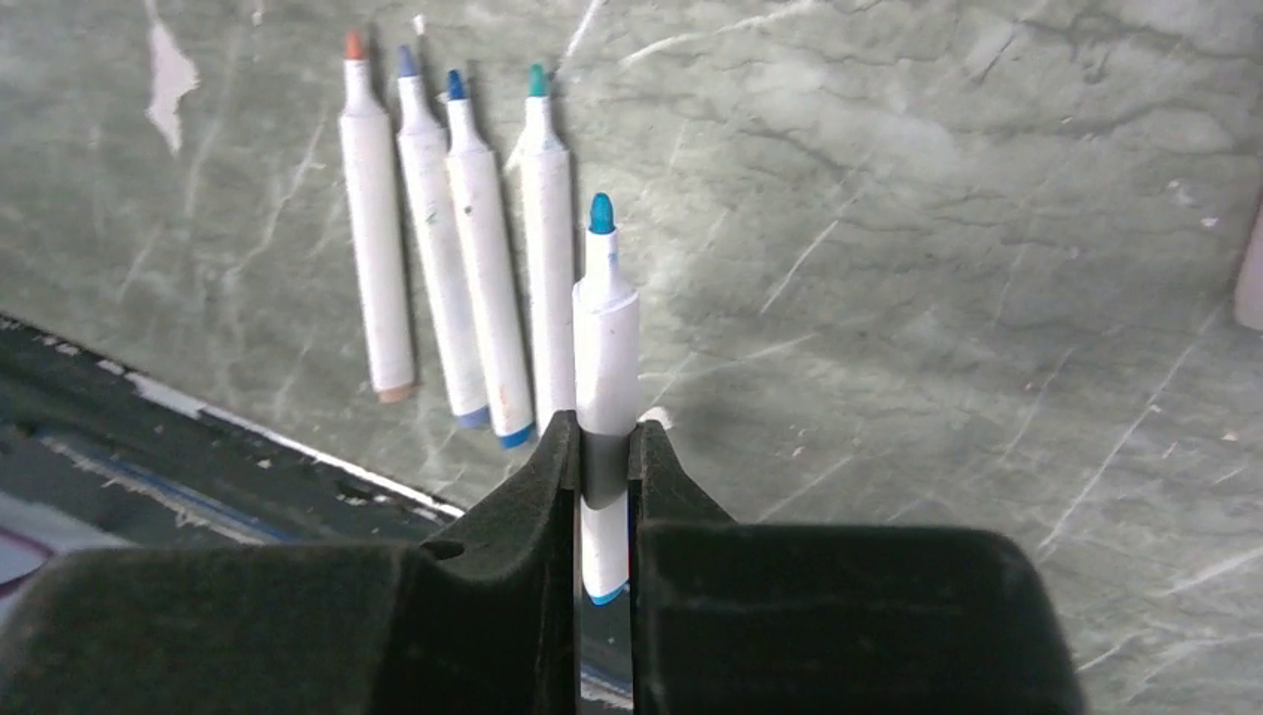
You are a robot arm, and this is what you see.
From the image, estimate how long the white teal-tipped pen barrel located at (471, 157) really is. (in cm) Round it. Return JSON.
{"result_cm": 11}
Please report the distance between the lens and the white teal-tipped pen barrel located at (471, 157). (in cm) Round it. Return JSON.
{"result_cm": 17}
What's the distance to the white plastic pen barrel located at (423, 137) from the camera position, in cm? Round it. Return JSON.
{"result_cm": 17}
